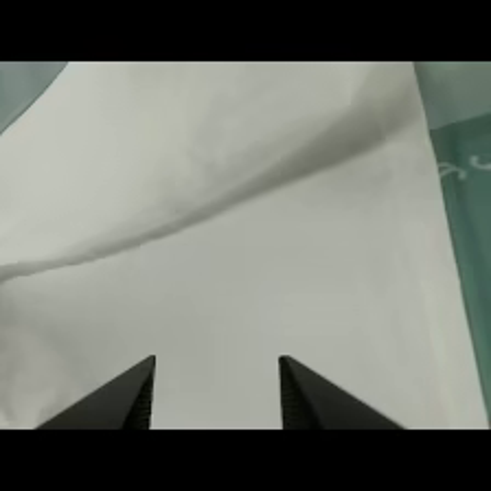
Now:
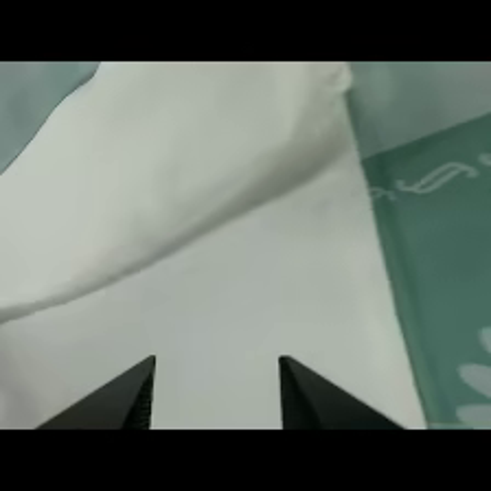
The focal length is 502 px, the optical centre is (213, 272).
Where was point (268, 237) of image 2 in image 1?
[314, 209]
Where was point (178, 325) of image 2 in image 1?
[203, 296]
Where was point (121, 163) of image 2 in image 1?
[150, 119]
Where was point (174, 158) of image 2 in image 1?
[211, 117]
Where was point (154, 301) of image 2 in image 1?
[178, 269]
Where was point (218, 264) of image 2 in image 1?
[253, 234]
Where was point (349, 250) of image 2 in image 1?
[407, 229]
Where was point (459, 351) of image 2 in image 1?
out of view
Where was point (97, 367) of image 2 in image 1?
[110, 333]
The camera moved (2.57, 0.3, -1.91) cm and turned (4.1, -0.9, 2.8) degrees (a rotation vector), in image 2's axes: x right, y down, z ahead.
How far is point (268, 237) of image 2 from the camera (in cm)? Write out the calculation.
In image 1: (314, 209)
Lens distortion: small
Without the rotation = (314, 209) rotated by (-4.1, 0.9, -2.8) degrees = (319, 240)
Shift in x = 319 - 268 = 51 px
Pixels from centre = 319 - 213 = 106 px
Depth = (focal length × move right - pixels from centre × move ahead) / shift = (502 × 2.57 - 106 × (-1.91)) / 51 = (1290.14 - (-202.46)) / 51 = 1492.6 / 51 = 29.3 cm
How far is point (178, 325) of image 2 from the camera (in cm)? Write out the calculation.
In image 1: (203, 296)
Lens distortion: small
Without the rotation = (203, 296) rotated by (-4.1, 0.9, -2.8) degrees = (213, 332)
Shift in x = 213 - 178 = 35 px
Pixels from centre = 213 - 213 = 0 px
Depth = (focal length × move right - pixels from centre × move ahead) / shift = (502 × 2.57 - 0 × (-1.91)) / 35 = (1290.14 - 0) / 35 = 1290.14 / 35 = 36.9 cm
